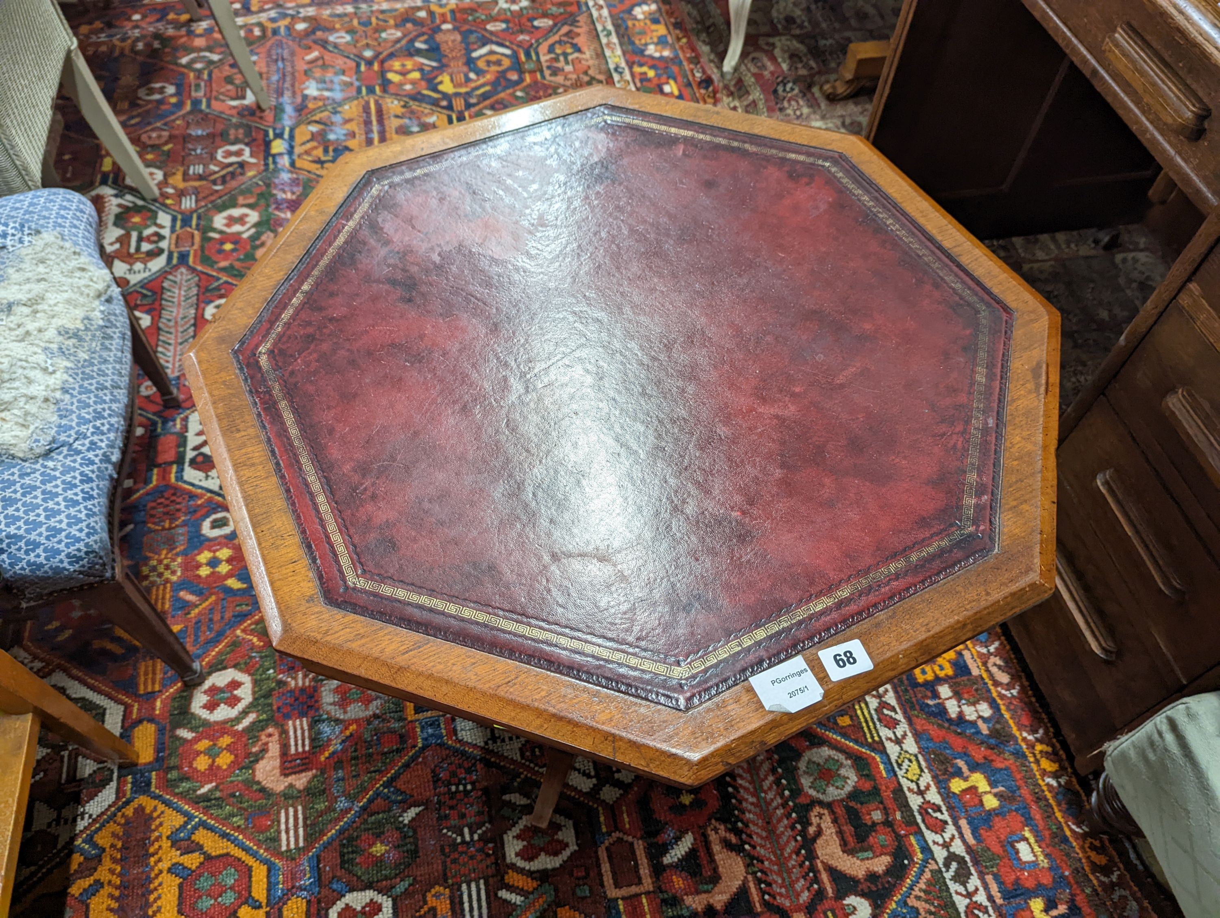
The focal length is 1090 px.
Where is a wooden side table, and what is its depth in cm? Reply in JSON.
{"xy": [632, 424], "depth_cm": 79.3}
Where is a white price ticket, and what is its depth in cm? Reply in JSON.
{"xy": [787, 686], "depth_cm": 68.5}
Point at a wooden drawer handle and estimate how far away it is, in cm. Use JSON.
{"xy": [1140, 533], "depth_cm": 90.6}
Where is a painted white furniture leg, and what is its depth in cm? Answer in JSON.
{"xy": [105, 122], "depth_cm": 129.1}
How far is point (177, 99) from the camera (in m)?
1.534
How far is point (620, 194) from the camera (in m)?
0.936
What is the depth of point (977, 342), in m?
0.842
